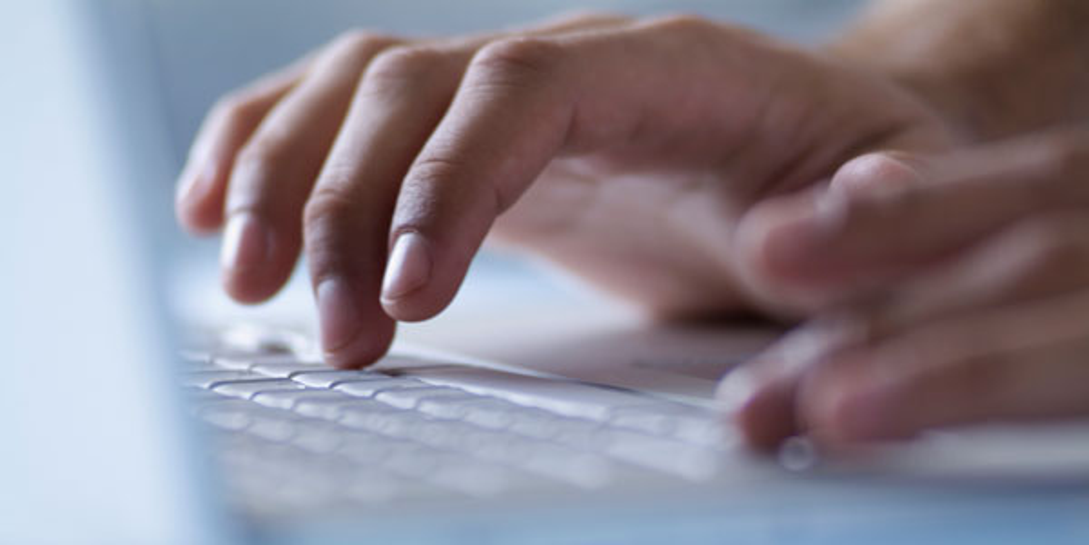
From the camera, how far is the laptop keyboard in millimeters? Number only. 355
